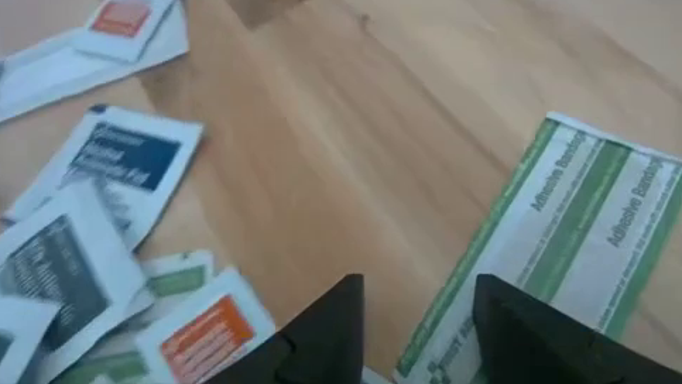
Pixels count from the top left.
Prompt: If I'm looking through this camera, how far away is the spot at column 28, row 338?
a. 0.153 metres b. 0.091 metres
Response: b

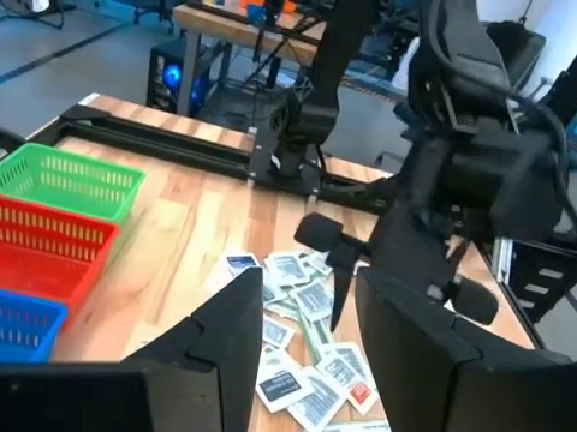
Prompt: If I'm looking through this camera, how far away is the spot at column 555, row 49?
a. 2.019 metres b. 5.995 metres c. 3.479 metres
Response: c

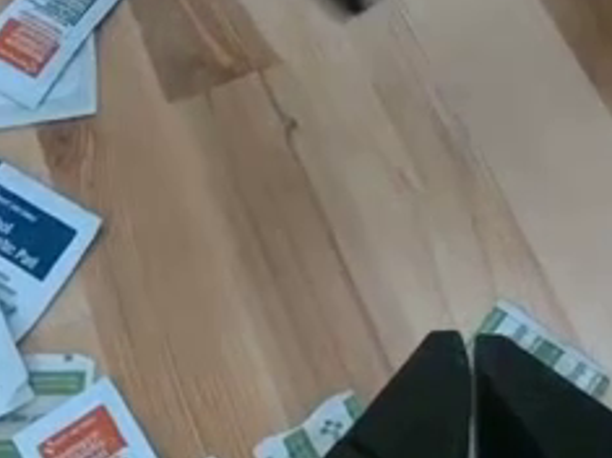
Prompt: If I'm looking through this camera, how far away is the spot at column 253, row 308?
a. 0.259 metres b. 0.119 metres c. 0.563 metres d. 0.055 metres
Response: a

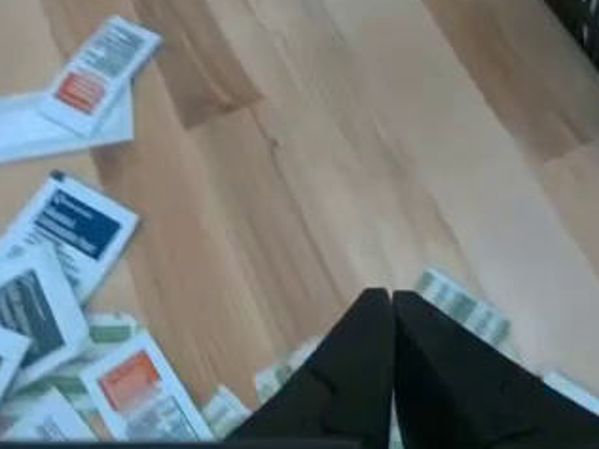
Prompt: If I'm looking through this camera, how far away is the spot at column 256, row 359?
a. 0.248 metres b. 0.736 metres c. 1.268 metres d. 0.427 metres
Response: a

